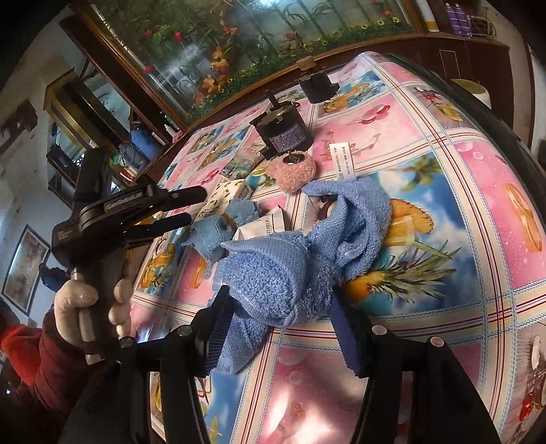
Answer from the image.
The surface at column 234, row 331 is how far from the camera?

13 centimetres.

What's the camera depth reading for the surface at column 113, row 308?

14 centimetres.

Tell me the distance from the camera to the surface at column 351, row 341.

7 centimetres.

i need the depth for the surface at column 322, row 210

18 centimetres.

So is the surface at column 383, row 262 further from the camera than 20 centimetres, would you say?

Nope.

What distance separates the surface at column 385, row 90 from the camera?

22 centimetres.

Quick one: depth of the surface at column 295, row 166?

20 centimetres.

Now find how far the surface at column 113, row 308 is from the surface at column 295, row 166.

22 centimetres.

